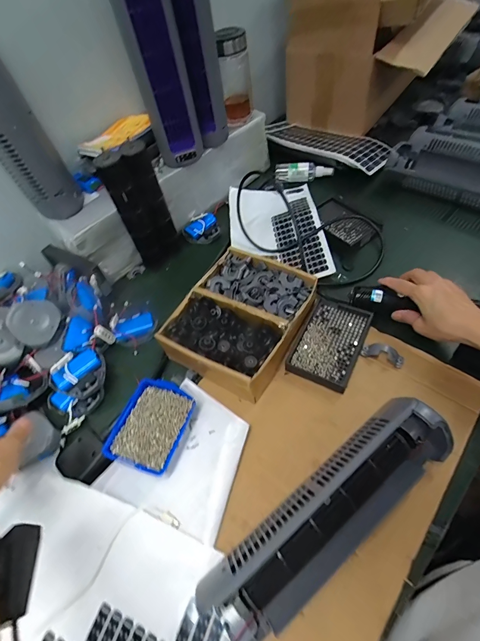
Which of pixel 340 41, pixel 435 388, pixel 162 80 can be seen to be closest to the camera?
pixel 435 388

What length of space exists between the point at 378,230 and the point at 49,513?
66.3cm

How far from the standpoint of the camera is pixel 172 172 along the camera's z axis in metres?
0.617

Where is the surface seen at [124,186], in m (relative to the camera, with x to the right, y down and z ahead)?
(-0.182, -0.211, 0.505)

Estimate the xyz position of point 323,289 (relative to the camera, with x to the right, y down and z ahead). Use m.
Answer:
(0.141, -0.053, 0.541)

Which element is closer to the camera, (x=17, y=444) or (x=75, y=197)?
(x=17, y=444)

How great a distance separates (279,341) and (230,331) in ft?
0.290

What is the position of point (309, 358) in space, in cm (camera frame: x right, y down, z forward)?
(10.2, 5.5, 47.2)

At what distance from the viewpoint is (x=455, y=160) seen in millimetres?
631

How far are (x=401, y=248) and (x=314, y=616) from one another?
60.4cm

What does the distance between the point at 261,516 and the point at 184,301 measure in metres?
0.309

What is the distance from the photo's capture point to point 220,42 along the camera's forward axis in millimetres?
599

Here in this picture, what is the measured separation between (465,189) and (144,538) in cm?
76.8

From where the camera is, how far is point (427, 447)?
1.261 ft

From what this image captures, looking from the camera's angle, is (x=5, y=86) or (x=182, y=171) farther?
(x=182, y=171)

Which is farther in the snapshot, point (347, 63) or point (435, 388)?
point (347, 63)

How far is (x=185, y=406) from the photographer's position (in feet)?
1.413

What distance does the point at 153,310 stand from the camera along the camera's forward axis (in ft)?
1.939

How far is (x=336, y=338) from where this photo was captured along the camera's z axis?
48.5cm

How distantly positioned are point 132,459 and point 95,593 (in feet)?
0.446

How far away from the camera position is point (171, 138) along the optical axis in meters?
0.580

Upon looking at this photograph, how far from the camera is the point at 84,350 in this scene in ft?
1.660

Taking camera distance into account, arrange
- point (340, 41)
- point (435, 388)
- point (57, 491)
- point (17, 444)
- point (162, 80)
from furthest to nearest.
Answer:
1. point (340, 41)
2. point (162, 80)
3. point (435, 388)
4. point (57, 491)
5. point (17, 444)
